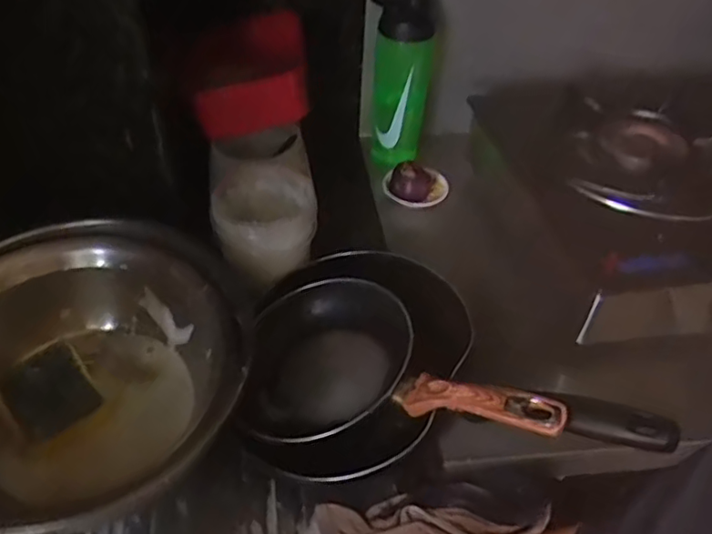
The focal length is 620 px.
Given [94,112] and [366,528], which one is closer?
[366,528]

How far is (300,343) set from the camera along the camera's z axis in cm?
71.6

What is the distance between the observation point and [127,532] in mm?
550

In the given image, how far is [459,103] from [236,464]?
57.6 centimetres

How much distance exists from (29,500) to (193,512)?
15.7 cm

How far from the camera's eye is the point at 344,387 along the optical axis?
640mm

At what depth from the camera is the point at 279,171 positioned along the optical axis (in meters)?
0.710

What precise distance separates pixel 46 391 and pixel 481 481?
0.419 meters

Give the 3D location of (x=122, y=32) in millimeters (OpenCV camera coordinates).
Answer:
(-219, -220, 559)

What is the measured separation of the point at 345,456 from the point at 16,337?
0.594 meters

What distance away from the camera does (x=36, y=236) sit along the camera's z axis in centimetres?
60.9

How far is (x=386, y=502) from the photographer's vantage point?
569mm

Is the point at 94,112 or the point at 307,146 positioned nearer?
the point at 94,112

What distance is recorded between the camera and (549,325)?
2.154ft

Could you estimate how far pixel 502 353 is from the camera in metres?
0.687

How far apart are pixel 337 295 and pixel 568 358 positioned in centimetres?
25.3

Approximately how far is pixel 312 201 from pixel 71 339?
1.018 ft

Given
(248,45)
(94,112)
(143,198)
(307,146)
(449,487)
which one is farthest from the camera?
(248,45)

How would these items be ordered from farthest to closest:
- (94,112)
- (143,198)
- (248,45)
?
(248,45), (143,198), (94,112)

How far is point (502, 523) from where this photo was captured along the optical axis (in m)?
0.534

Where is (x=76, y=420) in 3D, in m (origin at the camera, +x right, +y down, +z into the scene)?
(-0.275, 0.151, 0.594)

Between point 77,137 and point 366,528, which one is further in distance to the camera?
point 77,137

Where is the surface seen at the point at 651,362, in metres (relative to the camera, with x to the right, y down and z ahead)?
(0.303, 0.098, 0.655)
